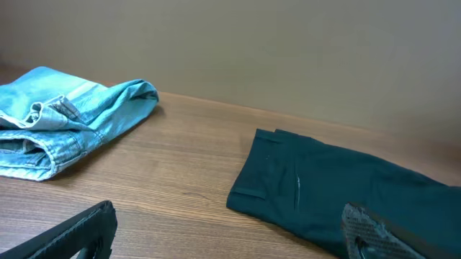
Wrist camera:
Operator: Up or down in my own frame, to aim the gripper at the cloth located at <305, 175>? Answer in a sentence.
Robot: In the end effector's frame, the vertical direction toward the cloth located at <305, 175> is down.
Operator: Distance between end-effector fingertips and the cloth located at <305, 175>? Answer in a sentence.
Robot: The distance separating the cloth located at <305, 175> from the fingertips is 34.1 centimeters.
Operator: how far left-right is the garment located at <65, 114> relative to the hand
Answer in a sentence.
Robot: The lateral offset of the garment located at <65, 114> from the gripper fingertips is 22.0 centimeters to the left.
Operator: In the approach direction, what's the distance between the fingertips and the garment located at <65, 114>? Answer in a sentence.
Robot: For the fingertips to be even with the garment located at <65, 114>, the arm must advance 21.5 centimeters.
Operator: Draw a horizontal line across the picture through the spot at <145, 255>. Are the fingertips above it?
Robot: Yes.
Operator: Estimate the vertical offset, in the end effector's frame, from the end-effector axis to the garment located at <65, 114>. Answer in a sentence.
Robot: The up/down move of the end effector in its own frame that lines it up with the garment located at <65, 114> is 4.5 centimeters down.
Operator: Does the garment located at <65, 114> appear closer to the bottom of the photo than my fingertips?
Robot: No.
